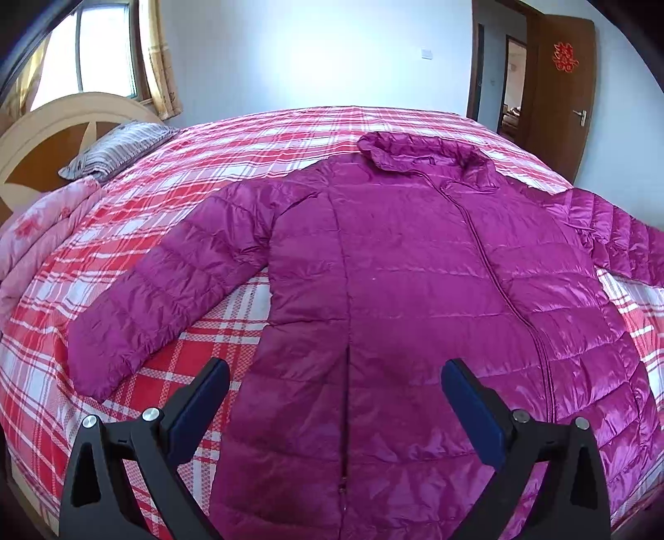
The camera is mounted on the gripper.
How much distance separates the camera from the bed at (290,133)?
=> Approx. 65.9cm.
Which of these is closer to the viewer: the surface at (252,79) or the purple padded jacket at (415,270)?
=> The purple padded jacket at (415,270).
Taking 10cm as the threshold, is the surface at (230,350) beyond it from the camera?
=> Yes.
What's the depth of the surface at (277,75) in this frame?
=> Approx. 155.5cm.
